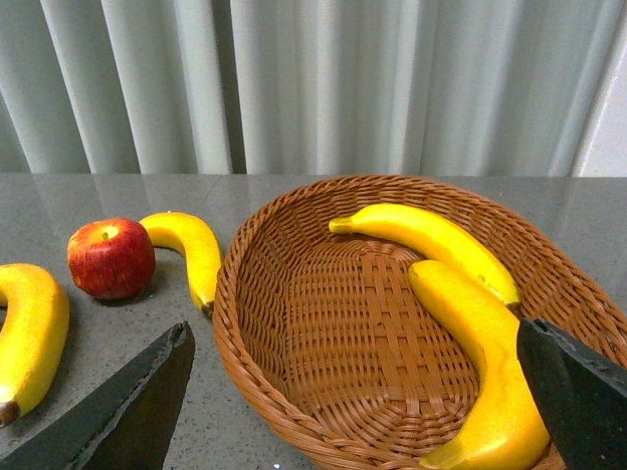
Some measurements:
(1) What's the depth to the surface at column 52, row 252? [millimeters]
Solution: 432
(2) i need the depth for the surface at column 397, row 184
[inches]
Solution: 16.9
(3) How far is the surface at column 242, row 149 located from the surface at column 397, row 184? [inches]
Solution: 12.0
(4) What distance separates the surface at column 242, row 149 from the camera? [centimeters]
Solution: 64.0
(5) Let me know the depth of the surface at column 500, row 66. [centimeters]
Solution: 57.2
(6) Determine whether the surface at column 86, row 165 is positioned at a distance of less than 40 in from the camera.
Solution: yes
